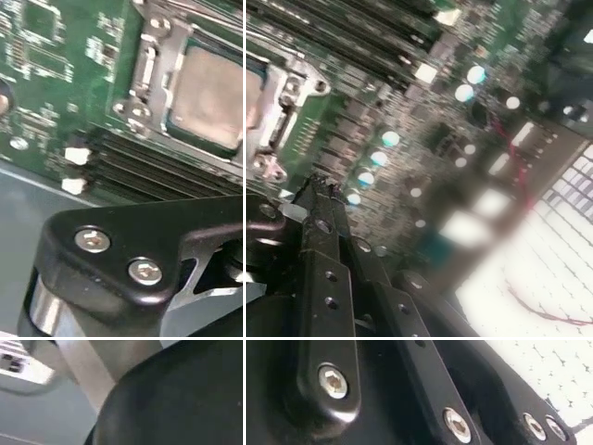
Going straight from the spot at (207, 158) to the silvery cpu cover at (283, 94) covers 5.9 centimetres.
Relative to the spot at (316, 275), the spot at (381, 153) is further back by 11.0 centimetres.
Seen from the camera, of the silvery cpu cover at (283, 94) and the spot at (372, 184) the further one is the spot at (372, 184).
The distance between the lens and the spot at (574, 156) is 16.5 centimetres.
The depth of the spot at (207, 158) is 21.3 centimetres.
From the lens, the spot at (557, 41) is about 17.3 centimetres away.
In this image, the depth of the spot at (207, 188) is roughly 22.1 centimetres.
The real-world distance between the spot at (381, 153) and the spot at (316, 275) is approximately 12.8 centimetres.
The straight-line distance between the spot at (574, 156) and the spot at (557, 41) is 5.6 centimetres.
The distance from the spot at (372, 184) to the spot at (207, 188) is 9.8 centimetres.
